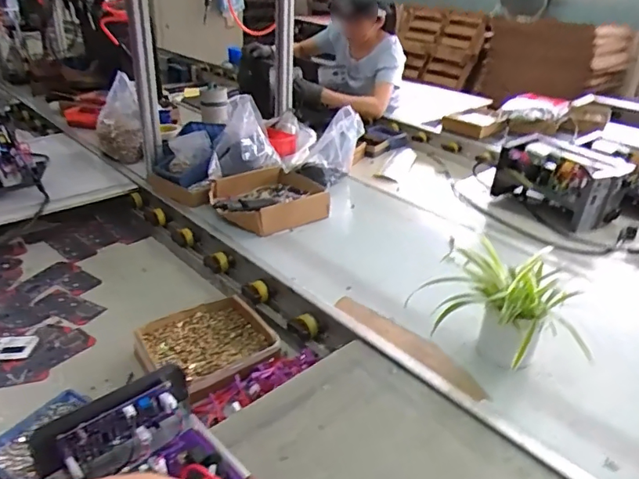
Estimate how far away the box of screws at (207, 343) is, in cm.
92.8
